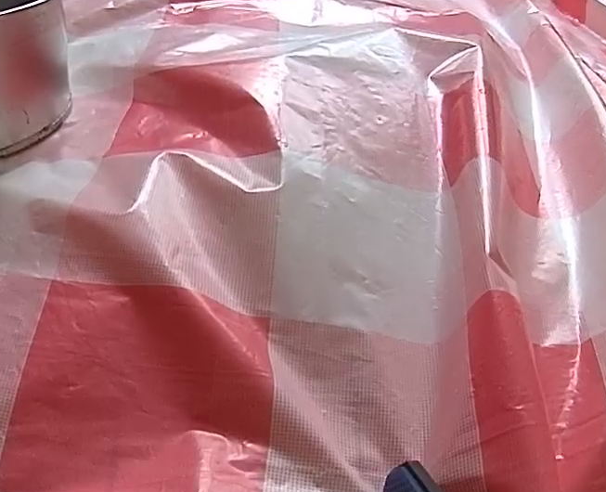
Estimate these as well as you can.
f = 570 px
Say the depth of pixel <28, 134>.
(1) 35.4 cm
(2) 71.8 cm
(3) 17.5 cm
3
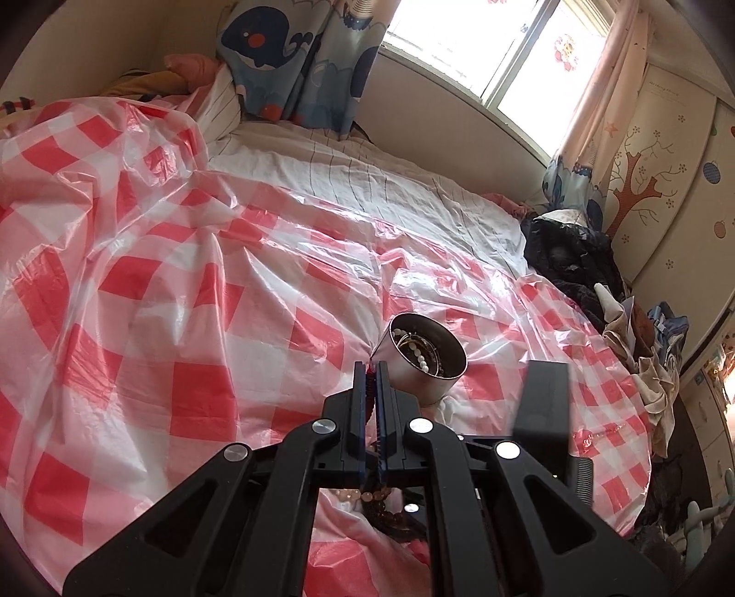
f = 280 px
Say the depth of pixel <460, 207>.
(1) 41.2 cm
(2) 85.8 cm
2
